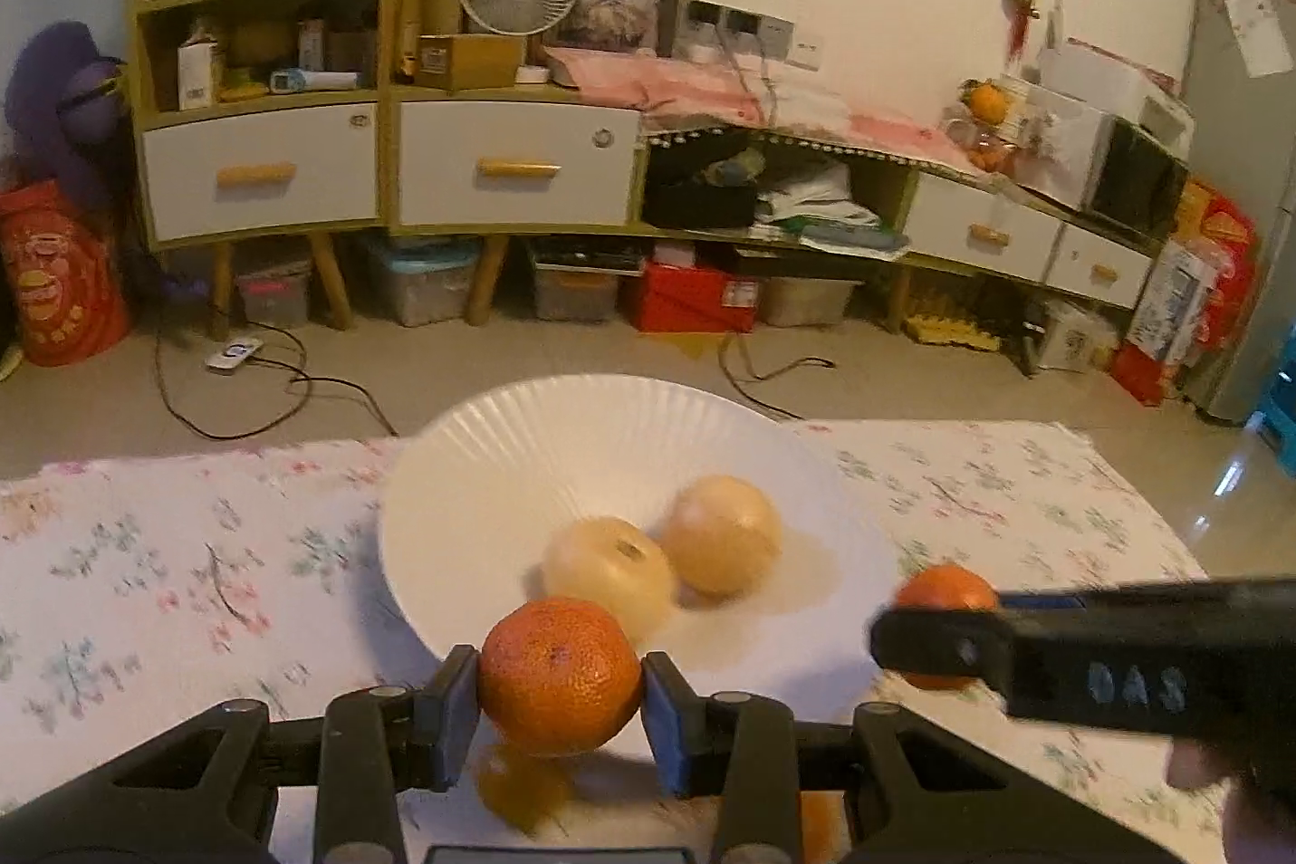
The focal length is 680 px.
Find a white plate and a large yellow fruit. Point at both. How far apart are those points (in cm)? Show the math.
White plate: at (536, 456), depth ≈ 31.1 cm
Large yellow fruit: at (723, 529), depth ≈ 26.3 cm
Offset in the image plane ≈ 8.2 cm
Depth offset = 31.1 - 26.3 = 4.8 cm
Total distance = √(offset in the image plane² + depth offset²) = √(8.2² + 4.8²) = 9.5 cm
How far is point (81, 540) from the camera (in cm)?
27.0
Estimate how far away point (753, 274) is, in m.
1.106
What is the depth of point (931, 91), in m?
1.126
